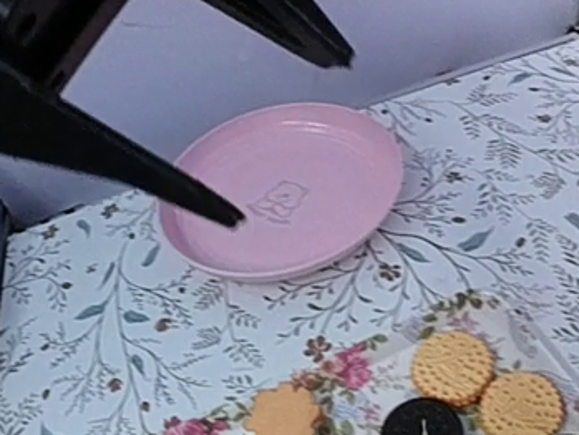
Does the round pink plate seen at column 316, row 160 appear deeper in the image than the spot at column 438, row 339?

yes

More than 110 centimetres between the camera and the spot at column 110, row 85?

no

